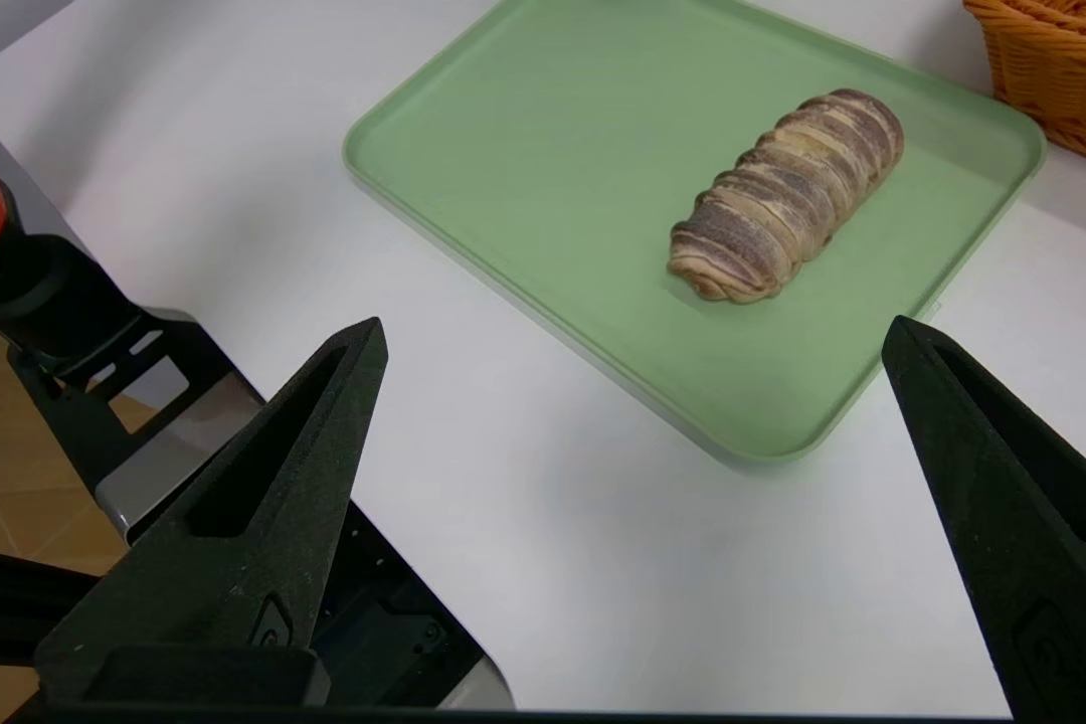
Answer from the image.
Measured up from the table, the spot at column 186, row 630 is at 26.1 centimetres.
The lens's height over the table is 32.1 centimetres.
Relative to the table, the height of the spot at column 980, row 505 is 22.4 centimetres.
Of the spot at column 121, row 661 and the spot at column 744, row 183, the spot at column 121, row 661 is higher.
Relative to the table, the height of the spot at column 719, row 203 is 4.2 centimetres.
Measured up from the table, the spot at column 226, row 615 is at 25.8 centimetres.
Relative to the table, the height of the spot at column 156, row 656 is 26.5 centimetres.
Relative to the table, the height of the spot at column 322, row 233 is 0.0 centimetres.
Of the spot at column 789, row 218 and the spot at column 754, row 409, the spot at column 754, row 409 is lower.
